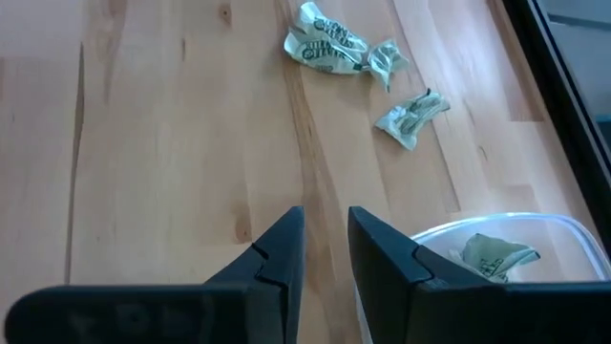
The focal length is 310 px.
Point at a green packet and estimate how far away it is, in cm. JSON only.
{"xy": [323, 46], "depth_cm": 21.1}
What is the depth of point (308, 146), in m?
0.196
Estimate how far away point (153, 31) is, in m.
0.192
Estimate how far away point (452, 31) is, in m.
0.273
